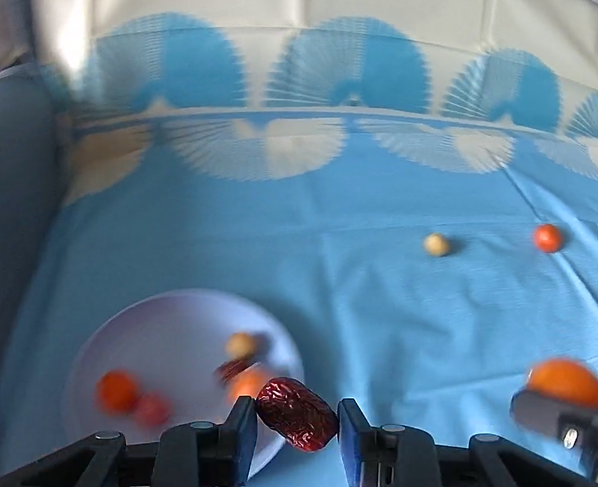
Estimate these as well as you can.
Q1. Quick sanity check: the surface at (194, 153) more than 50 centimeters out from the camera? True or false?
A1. True.

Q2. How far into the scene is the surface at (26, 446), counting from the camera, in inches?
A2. 10.8 inches.

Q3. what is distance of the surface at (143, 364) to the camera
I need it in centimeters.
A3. 34.7 centimeters.

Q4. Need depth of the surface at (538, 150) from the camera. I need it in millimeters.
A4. 661 millimeters.

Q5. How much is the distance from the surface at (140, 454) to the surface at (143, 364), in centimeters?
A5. 28.2 centimeters.

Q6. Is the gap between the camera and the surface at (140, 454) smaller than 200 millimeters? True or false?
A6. True.

